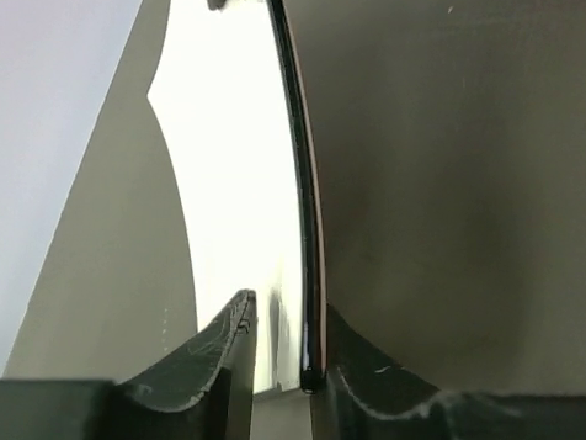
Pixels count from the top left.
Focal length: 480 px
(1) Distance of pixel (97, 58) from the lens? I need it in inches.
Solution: 20.4 in
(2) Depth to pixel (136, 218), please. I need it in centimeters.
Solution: 37.5 cm
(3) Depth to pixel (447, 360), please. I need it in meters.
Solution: 0.200 m
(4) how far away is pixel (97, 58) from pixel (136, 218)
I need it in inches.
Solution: 9.5 in
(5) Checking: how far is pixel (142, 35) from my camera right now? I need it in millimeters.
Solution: 475 mm
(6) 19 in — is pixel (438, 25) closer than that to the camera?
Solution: yes
